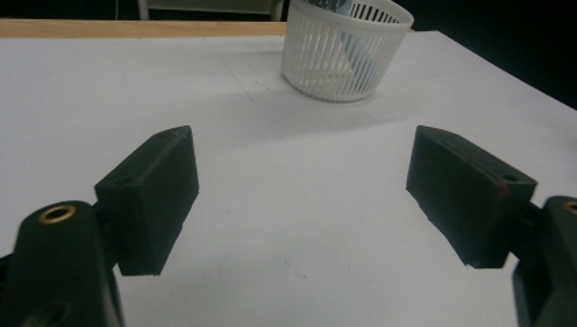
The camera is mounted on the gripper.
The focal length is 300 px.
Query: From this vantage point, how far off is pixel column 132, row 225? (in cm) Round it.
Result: 7 cm.
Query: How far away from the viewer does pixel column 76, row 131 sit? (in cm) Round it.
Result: 23 cm.
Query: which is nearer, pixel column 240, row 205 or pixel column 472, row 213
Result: Pixel column 472, row 213.
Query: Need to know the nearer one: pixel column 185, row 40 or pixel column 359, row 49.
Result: Pixel column 359, row 49.
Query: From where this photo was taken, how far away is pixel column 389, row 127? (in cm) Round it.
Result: 33 cm.
